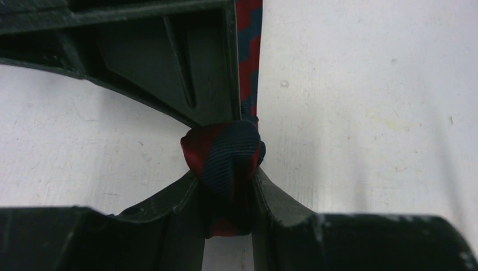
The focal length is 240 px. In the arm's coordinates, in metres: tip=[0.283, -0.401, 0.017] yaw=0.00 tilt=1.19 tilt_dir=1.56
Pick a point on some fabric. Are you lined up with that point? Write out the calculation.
Fabric: pixel (223, 146)
Going straight down, the gripper lands at: (229, 166)
Error right in the picture ≈ -0.002 m
Error up in the picture ≈ 0.000 m
Picture right, in the arm's axes = (cos(yaw), sin(yaw)) = (cos(0.00), sin(0.00)) = (1.000, 0.000)
Picture up, in the arm's axes = (-sin(yaw), cos(yaw)) = (0.000, 1.000)
Move = error right * picture right + error up * picture up = -0.002 * (1.000, 0.000) + 0.000 * (0.000, 1.000) = (-0.002, 0.000) m
Target = tip + move = (0.283, -0.401) + (-0.002, 0.000) = (0.281, -0.401) m
Distance to move = sqrt((-0.002)^2 + 0.000^2) = 0.002 m
Lined up (within 0.02 m)? 0.002 < 0.02, so yes
